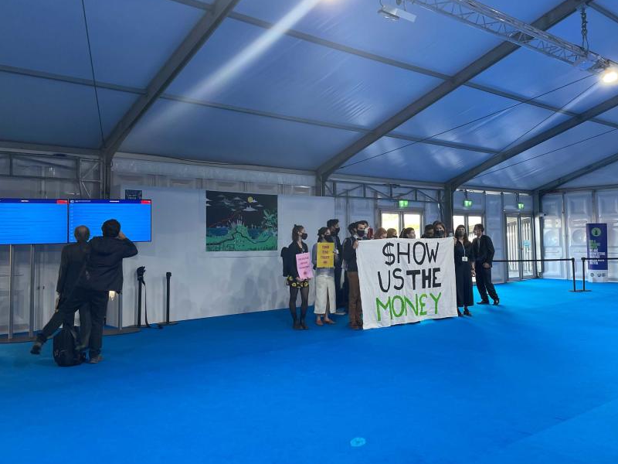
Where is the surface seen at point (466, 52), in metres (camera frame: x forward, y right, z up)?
(7.60, 2.56, 2.92)

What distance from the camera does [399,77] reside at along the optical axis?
7969 mm

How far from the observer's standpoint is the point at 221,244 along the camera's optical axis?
8999mm

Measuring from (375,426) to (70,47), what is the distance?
18.5ft

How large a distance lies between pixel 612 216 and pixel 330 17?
1253 centimetres

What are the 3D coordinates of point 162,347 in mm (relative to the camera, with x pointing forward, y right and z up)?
(6486, -1931, -1525)

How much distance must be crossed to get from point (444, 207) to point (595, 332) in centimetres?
748

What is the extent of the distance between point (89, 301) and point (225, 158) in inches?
180

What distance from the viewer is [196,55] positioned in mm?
6461

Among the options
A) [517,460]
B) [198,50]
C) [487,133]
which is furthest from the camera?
[487,133]

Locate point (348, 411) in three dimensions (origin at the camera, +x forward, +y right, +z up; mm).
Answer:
(3833, 313, -1420)

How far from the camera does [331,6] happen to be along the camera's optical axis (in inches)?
236

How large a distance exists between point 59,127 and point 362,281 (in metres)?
5.26

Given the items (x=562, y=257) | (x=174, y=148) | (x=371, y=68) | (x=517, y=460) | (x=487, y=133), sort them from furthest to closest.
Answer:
(x=562, y=257) > (x=487, y=133) > (x=174, y=148) > (x=371, y=68) > (x=517, y=460)

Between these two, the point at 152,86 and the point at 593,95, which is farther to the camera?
the point at 593,95

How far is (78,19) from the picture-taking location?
559 centimetres

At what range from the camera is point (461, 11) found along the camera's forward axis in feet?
21.0

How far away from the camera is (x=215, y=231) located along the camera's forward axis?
894 cm

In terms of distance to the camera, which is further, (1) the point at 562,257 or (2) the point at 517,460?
(1) the point at 562,257

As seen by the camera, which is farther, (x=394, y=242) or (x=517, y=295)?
(x=517, y=295)

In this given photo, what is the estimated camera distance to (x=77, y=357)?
5.61 meters

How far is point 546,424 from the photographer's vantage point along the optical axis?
340cm

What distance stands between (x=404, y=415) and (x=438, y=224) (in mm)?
5204
